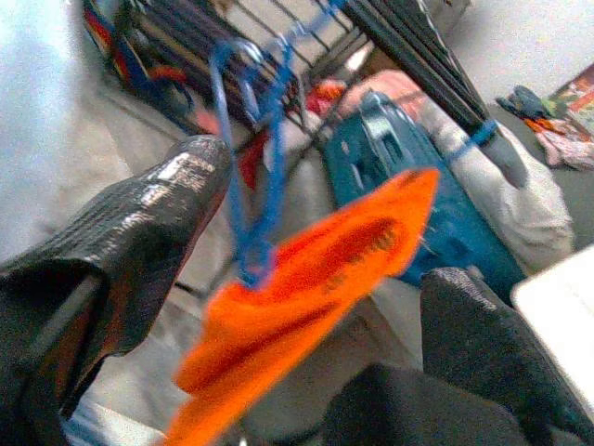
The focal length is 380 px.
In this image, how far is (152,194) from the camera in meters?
0.067

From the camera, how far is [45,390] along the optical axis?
67mm

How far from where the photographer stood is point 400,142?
935 millimetres

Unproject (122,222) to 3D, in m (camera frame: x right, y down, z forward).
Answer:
(-0.029, 0.001, 0.063)

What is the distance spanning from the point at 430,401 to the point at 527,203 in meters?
0.831

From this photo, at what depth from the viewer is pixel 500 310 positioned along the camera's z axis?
80 millimetres

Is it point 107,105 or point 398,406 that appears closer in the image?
point 398,406

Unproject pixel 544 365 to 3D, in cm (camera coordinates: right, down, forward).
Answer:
(4.4, 2.6, 6.8)

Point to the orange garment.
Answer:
[316, 269]

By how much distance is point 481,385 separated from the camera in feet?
0.246

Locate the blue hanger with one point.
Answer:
(250, 158)

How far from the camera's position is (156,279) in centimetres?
6.4

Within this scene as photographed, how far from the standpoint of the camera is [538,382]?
67 millimetres

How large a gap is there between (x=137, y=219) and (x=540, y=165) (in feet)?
3.144

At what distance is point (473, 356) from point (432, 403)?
0.128 ft

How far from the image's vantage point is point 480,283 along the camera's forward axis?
0.302 ft

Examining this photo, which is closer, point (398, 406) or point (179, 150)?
point (398, 406)

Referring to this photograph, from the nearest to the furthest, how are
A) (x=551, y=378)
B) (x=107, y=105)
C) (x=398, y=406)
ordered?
(x=398, y=406) → (x=551, y=378) → (x=107, y=105)

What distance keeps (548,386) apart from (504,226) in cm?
82.0
